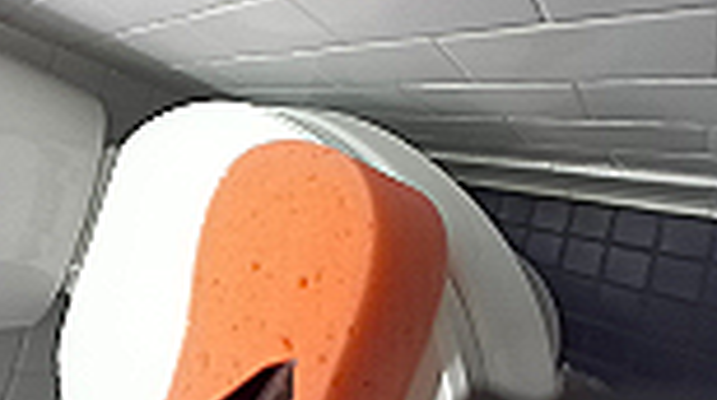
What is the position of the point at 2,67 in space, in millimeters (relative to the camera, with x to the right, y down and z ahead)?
(-432, -161, 481)

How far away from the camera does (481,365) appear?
20.0cm

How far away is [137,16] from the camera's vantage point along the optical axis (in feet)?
1.32

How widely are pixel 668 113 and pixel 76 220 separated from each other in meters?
0.65

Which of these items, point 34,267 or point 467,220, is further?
point 34,267

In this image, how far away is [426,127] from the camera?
0.51 m

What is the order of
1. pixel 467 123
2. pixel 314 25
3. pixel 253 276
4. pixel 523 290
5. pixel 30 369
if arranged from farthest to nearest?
pixel 30 369 → pixel 467 123 → pixel 314 25 → pixel 523 290 → pixel 253 276

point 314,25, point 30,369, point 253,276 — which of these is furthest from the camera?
point 30,369

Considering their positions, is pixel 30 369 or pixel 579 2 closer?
pixel 579 2

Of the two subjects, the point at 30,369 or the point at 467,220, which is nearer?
the point at 467,220

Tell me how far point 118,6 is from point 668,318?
0.70 meters

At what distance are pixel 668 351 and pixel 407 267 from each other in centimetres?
49.8

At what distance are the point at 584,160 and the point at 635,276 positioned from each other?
18.0 cm

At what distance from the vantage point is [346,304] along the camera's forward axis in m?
0.15

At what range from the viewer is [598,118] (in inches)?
13.80

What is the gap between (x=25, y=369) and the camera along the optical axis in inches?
25.71

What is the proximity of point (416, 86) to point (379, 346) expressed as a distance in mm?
286

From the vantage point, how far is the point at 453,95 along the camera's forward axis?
1.260ft

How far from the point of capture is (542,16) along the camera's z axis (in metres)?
0.24

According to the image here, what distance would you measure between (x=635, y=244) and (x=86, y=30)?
743mm

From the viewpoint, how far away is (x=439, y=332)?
192mm

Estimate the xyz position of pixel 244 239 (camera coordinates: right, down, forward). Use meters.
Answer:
(-0.053, 0.018, 0.188)

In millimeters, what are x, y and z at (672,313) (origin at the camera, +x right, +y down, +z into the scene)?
(378, 137, 492)
